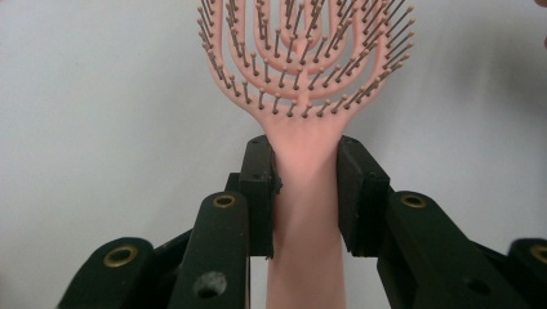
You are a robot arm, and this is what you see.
Q1. Tell me: the pink brush seen at (302,83) or pixel (50,237), which is nearer the camera?
A1. the pink brush seen at (302,83)

Q2. Is pixel (1,166) nearer the camera than pixel (40,52) is?
A2. yep

Q3. Let me know the depth of pixel (14,111).
A3. 20.0 centimetres

